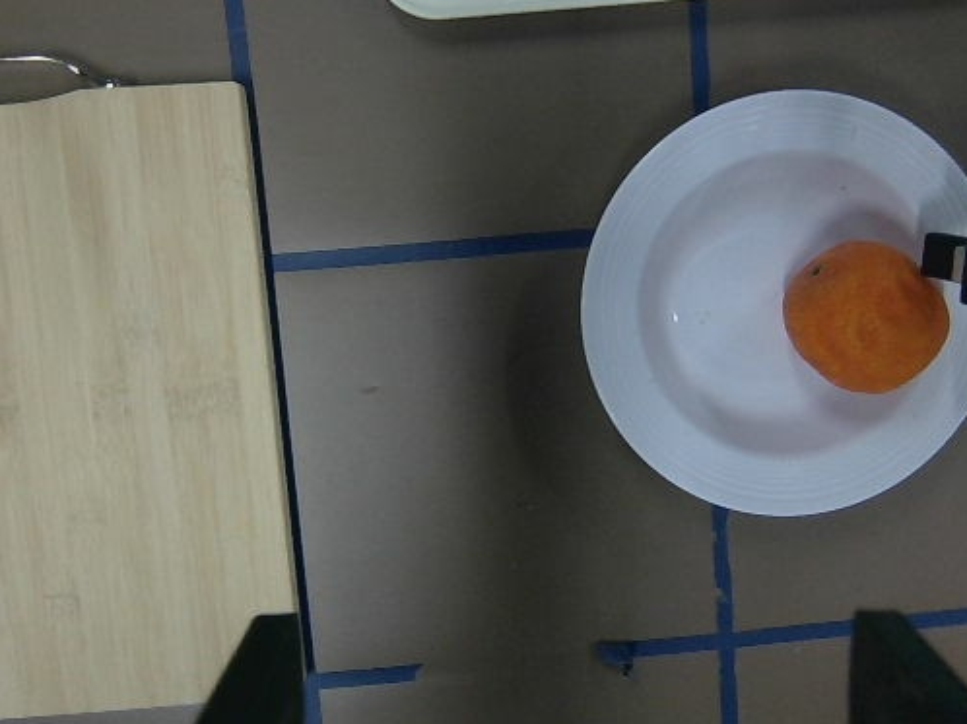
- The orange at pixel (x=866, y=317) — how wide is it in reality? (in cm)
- About 8 cm.
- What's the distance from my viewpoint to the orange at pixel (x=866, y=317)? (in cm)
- I'd estimate 43 cm.
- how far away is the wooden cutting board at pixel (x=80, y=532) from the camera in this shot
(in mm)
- That's 478 mm.
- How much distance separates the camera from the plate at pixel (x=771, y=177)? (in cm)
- 47 cm, roughly.
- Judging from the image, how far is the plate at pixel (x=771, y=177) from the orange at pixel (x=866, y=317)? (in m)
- Best guess: 0.09 m.
